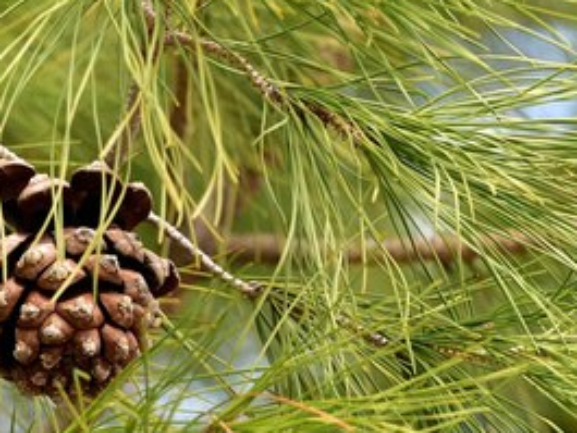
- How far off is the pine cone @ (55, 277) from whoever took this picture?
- It's 0.991 metres away.
